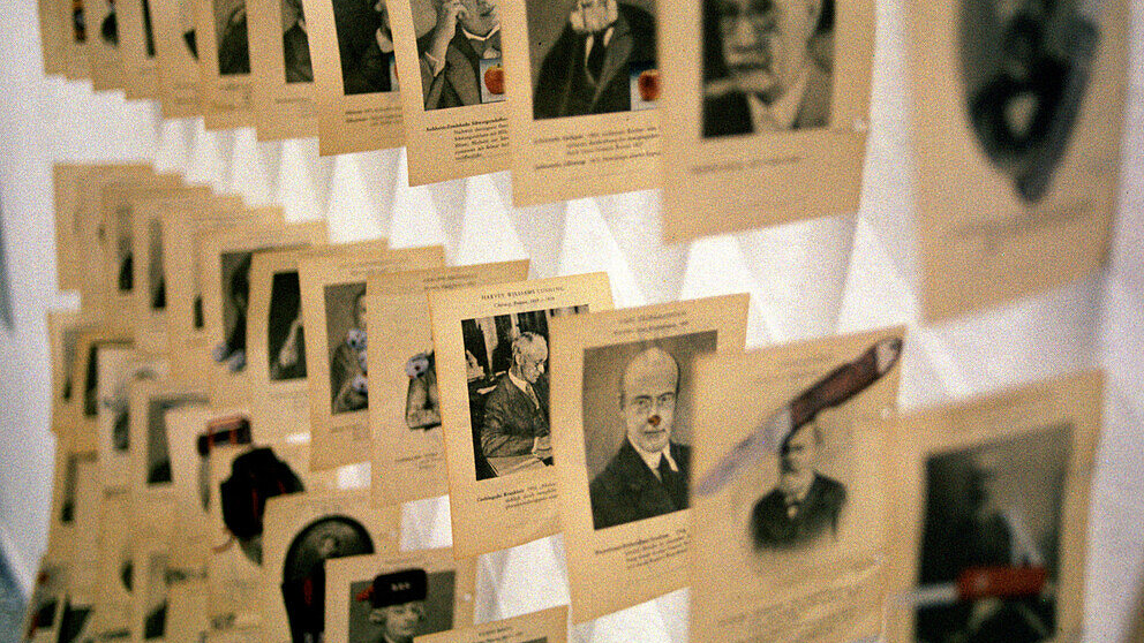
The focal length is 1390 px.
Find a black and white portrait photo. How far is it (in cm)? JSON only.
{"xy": [986, 541], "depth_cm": 76.4}
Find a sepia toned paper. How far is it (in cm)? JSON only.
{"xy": [789, 500], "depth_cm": 80.8}
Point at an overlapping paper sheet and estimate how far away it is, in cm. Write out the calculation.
Position in the image: (630, 444)
Edge pixels: (604, 613), (652, 307)
Size in the image = √((652 - 604)² + (613 - 307)²) = 310 px
Physical size ≈ 21.3 cm
Distance = focal length · physical size / size in the image = 1390 · 21.3 / 310 = 95.5 cm
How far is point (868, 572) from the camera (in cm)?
86.7
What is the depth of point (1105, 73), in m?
0.718
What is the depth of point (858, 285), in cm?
90.1
